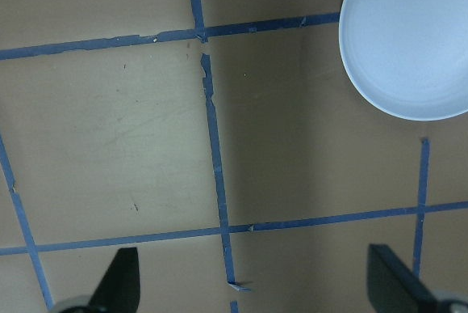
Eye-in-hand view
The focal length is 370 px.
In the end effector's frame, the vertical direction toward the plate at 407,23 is up.
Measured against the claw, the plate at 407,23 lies right.
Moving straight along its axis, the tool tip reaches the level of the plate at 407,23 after 24 centimeters.
